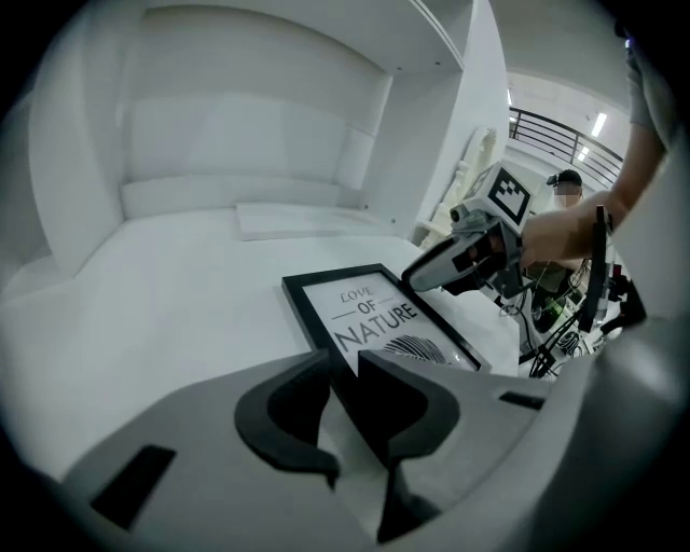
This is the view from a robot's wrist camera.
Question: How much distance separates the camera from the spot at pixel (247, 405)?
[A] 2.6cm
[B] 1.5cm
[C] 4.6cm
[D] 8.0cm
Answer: [C] 4.6cm

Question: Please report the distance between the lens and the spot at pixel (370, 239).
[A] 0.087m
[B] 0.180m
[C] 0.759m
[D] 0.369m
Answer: [D] 0.369m

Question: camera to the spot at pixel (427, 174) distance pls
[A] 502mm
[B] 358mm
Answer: [B] 358mm

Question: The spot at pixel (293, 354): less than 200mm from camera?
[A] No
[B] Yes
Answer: [B] Yes

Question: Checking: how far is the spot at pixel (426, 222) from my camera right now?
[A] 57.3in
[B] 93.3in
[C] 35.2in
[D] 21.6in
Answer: [C] 35.2in

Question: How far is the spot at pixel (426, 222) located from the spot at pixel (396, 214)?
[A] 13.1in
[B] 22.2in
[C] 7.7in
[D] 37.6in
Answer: [B] 22.2in

